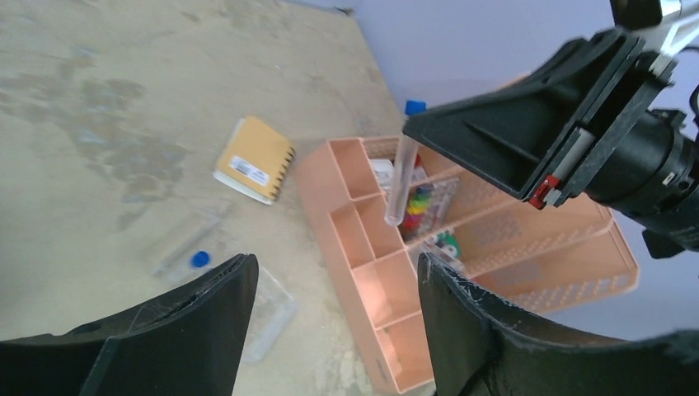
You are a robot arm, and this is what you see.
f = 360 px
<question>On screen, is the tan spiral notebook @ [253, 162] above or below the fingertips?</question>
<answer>above</answer>
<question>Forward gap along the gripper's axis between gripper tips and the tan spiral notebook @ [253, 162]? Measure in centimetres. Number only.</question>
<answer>25.9</answer>
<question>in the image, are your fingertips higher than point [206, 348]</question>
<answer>yes</answer>
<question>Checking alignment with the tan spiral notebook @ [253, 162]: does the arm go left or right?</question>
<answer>left</answer>
